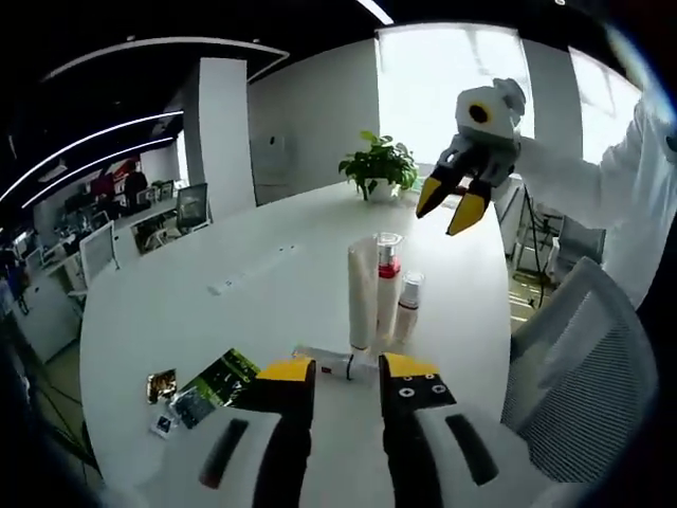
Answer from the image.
estimated depth of the slim bottle near (x=336, y=366):
275 mm
pixel (x=277, y=169) distance from lens:
3281 mm
distance from camera to the white table near (x=190, y=307):
408 mm
pixel (x=491, y=291) observed depth:
413 mm
farther one between the small white bottle near (x=408, y=307) and the tall white tube near (x=362, y=294):
the small white bottle
the potted plant near (x=379, y=164) depth value:
984 mm
